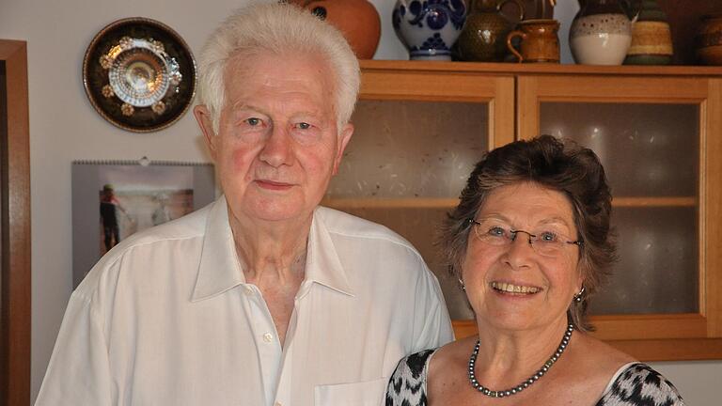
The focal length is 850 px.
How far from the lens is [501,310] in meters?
1.40

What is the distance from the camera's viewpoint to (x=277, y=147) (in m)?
1.42

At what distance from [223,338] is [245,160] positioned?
0.32m

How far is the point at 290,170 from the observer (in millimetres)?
1443

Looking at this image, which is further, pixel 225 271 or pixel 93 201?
pixel 93 201

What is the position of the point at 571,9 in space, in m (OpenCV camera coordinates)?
(0.73, -0.67, 2.94)

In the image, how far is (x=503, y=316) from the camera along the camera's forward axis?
54.9 inches

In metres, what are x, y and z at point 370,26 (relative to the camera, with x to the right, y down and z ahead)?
(0.03, -0.50, 2.42)

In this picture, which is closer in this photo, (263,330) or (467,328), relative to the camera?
(263,330)

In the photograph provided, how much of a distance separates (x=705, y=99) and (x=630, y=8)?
366 mm

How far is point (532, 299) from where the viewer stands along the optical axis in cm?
138

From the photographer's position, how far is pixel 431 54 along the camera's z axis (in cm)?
249

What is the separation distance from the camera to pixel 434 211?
2504mm

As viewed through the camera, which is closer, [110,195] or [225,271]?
[225,271]

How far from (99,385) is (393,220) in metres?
1.23

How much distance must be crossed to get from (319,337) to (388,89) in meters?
1.05

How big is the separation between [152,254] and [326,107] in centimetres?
41

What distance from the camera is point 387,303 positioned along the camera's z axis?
1.64 m

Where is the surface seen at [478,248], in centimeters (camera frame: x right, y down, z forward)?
(20, 8, 145)

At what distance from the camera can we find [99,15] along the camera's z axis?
2701 mm

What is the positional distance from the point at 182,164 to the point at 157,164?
8cm
